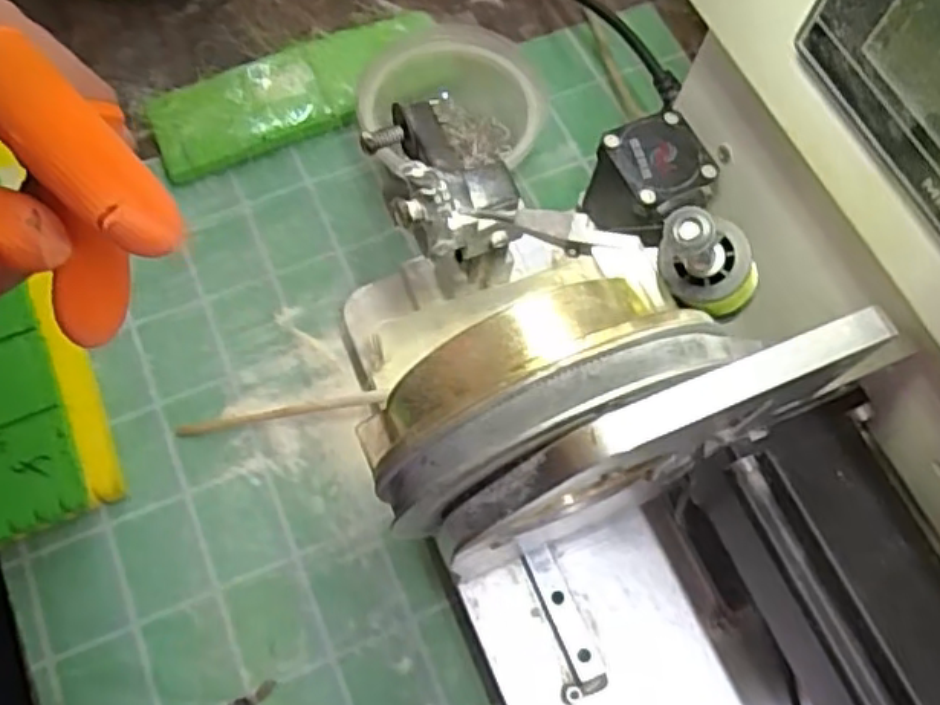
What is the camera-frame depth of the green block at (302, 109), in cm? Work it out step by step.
Opposite edges: (145, 124), (429, 21)
True span across the view ≈ 18.7 cm
Span in pixels = √((429 - 145)² + (124 - 21)²) = 302 px
Focal length ≈ 860 px
Distance from the camera = focal length · true span / span in pixels = 860 · 18.7 / 302 = 53.3 cm
